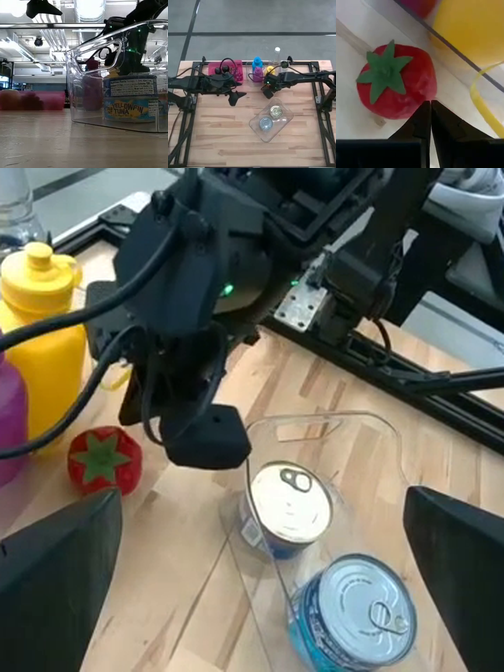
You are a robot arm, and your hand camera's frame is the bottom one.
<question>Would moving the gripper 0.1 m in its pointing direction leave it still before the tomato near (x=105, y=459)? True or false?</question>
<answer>true</answer>
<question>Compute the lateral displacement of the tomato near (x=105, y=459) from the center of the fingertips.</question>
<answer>left by 0.113 m</answer>
